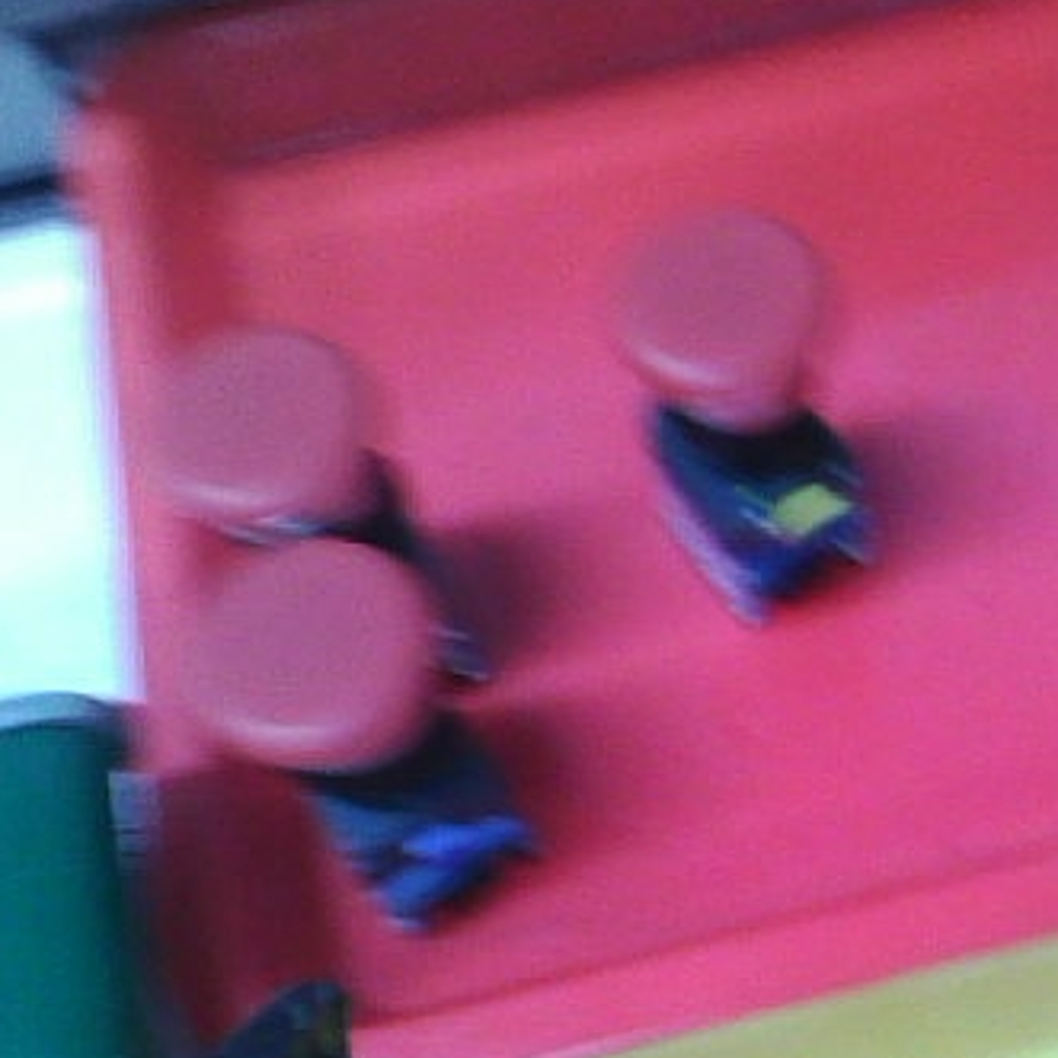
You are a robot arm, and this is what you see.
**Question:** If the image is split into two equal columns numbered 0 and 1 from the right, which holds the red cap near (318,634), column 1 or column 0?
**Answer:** column 1

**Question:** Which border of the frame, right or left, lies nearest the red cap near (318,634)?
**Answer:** left

